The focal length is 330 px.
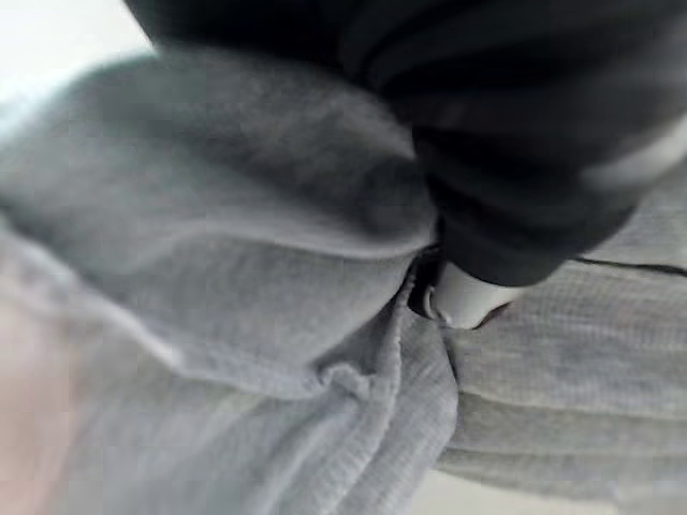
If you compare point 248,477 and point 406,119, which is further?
point 248,477

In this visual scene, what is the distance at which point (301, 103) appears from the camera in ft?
0.23

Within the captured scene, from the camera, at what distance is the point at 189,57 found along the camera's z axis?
7.1 centimetres

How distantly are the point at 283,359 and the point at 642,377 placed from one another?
0.10 m

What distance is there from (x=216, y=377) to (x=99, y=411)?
26 millimetres

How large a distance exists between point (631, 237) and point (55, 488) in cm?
15.2

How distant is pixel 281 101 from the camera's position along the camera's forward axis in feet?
0.23

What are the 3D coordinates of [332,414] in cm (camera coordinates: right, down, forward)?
(-0.5, 3.7, 9.0)

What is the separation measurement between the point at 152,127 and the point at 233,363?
0.06 meters

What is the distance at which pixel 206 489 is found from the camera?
79 mm

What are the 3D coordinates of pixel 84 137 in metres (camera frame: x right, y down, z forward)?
(-0.056, -0.030, 0.071)

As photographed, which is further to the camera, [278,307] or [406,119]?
[278,307]

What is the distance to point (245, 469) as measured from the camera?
0.08 meters

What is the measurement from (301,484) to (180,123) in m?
0.09

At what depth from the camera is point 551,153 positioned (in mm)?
45

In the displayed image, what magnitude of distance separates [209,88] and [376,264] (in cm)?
5.4

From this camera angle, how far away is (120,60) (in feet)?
0.24

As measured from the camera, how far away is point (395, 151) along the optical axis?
0.07 m

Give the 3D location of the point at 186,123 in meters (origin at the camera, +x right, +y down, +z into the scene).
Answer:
(-0.036, -0.034, 0.073)

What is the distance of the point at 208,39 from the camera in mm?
69
